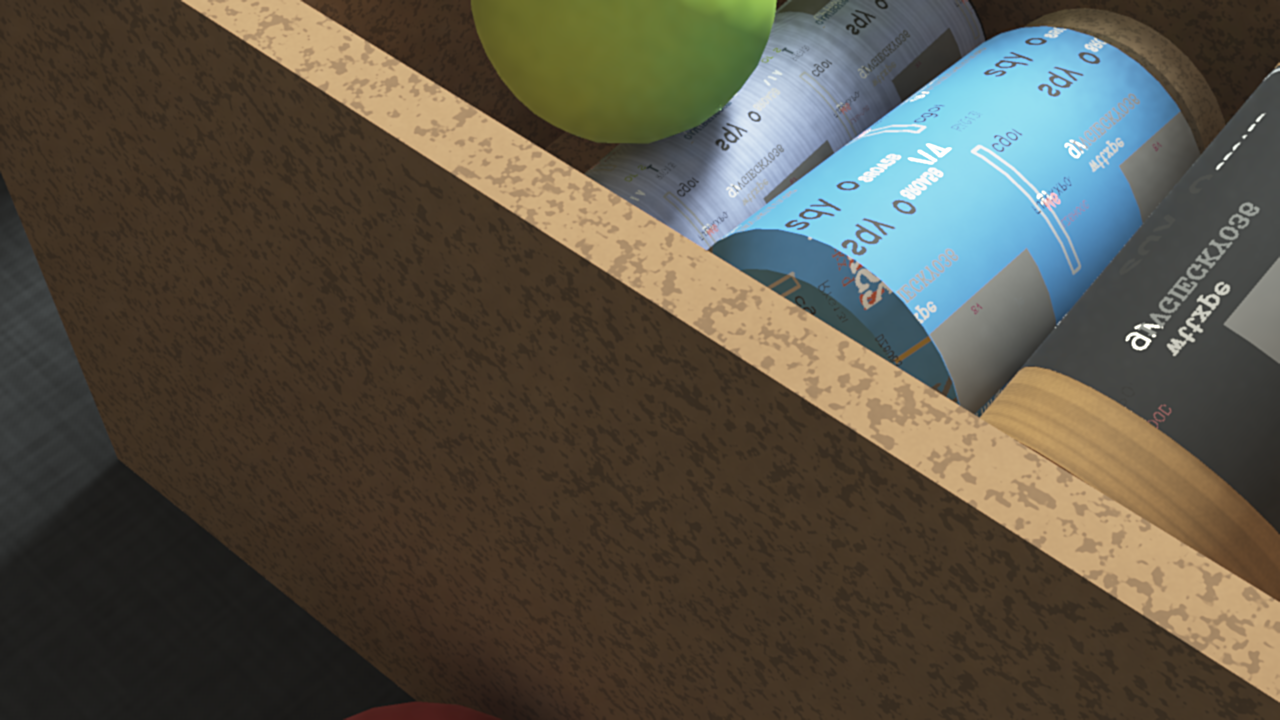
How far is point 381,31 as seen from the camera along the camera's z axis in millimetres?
500

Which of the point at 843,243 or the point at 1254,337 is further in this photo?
the point at 843,243

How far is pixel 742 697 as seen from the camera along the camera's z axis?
33.8cm

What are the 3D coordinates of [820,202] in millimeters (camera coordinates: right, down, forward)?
(37, -32, 381)

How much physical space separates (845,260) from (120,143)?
14.6 cm

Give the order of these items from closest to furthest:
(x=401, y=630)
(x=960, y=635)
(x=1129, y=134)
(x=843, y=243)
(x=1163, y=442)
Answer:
(x=960, y=635) < (x=1163, y=442) < (x=843, y=243) < (x=1129, y=134) < (x=401, y=630)

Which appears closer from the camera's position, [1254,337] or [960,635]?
[960,635]

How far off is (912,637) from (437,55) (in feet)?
0.96

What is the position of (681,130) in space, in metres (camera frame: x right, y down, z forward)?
(0.010, -0.054, 0.441)

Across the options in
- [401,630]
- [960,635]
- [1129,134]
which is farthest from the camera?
[401,630]

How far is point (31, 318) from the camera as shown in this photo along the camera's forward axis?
560 mm

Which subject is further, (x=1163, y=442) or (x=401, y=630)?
(x=401, y=630)

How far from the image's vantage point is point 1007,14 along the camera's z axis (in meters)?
0.54

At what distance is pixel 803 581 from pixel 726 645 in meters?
0.04

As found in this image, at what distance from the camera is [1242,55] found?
0.49 meters

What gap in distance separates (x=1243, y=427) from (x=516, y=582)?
14.4 centimetres

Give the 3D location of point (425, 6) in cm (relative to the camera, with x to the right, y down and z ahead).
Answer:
(-5.8, -9.6, 50.9)

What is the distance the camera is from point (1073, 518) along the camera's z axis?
0.25 m

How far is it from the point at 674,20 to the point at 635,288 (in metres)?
0.15

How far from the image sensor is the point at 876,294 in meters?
0.36

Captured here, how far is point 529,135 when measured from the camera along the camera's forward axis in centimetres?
58.4

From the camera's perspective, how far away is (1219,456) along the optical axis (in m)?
0.32

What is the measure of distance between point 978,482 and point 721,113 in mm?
225
